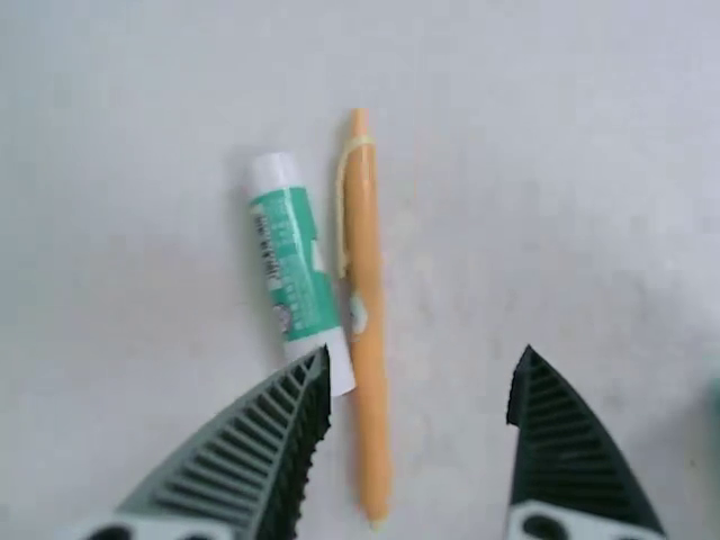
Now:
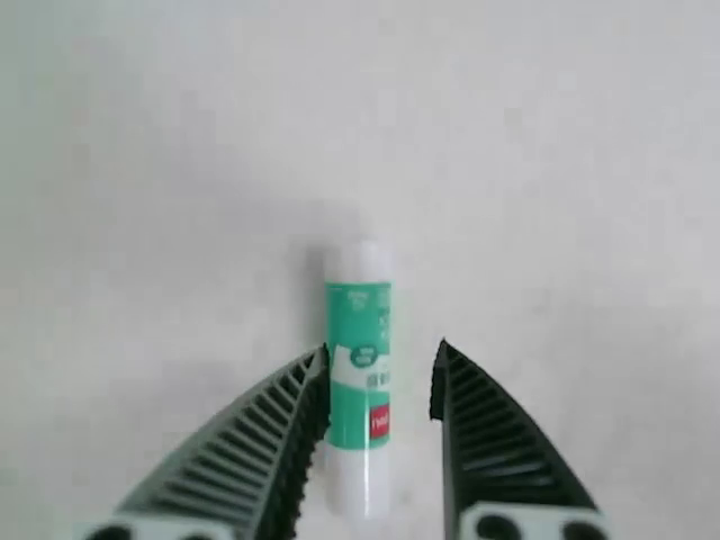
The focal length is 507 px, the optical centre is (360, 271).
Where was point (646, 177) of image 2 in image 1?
[475, 64]
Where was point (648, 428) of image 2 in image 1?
[539, 284]
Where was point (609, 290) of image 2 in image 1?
[468, 170]
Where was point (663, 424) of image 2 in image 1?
[552, 277]
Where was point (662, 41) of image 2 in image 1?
out of view
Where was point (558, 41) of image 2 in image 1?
out of view
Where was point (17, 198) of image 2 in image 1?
out of view
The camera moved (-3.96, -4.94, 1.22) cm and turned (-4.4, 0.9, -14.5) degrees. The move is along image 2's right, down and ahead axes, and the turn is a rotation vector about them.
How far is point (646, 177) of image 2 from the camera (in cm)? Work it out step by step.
Match in image 1: (475, 64)
Lens distortion: small
Corrected for the turn = (475, 64) rotated by (4.4, -0.9, 14.5) degrees = (525, 54)
Shift in y = 54 - 177 = -123 px
Pixels from centre = 54 - 271 = -217 px
Depth = (focal length * move down - pixels from centre * move ahead) / shift = (507 * (-4.94) - (-217) * 1.22) / (-123) = (-2504.58 - (-264.74)) / (-123) = -2239.84 / (-123) = 18.2 cm
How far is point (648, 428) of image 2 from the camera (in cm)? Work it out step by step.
Match in image 1: (539, 284)
Lens distortion: small
Corrected for the turn = (539, 284) rotated by (4.4, -0.9, 14.5) degrees = (526, 289)
Shift in y = 289 - 428 = -139 px
Pixels from centre = 289 - 271 = 18 px
Depth = (focal length * move down - pixels from centre * move ahead) / shift = (507 * (-4.94) - 18 * 1.22) / (-139) = (-2504.58 - 21.96) / (-139) = -2526.54 / (-139) = 18.2 cm
